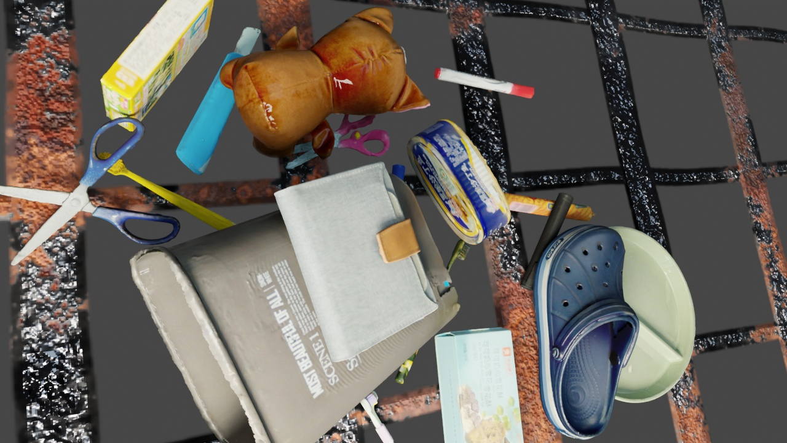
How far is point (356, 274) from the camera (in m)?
0.409
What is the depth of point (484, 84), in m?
0.735
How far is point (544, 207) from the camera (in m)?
0.726
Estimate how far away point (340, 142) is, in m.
0.638
